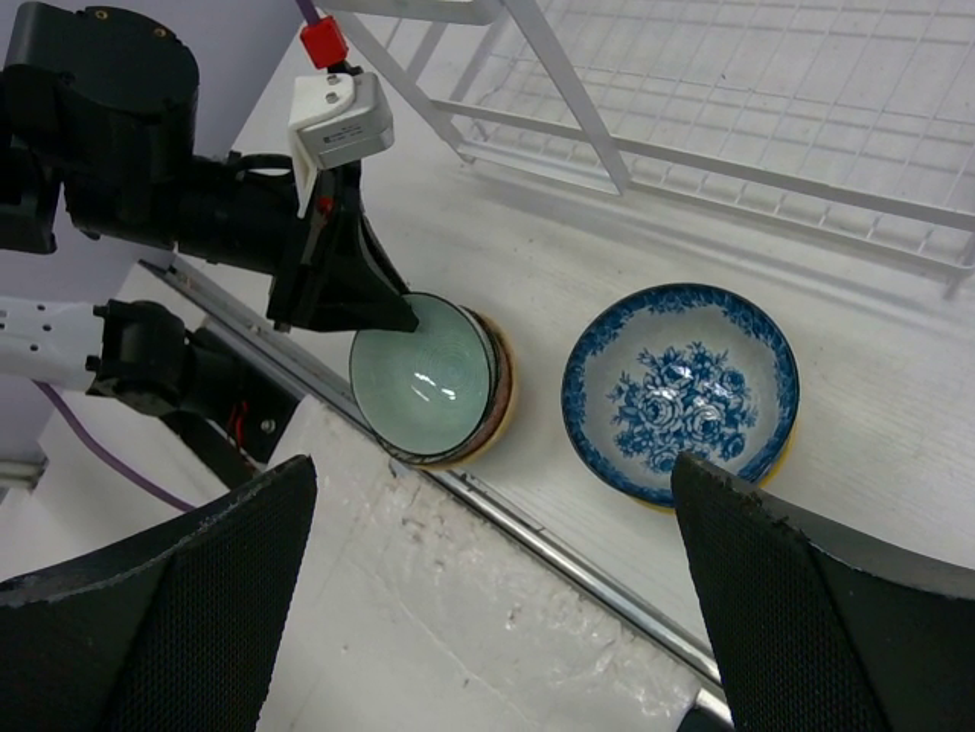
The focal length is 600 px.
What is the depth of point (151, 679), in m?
0.077
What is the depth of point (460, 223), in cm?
53.6
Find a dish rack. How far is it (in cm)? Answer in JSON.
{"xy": [817, 118], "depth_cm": 40.9}
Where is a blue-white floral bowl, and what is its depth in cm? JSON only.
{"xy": [681, 366], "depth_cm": 34.2}
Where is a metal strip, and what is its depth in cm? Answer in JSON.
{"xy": [282, 357], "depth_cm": 59.3}
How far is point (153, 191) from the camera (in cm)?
29.6
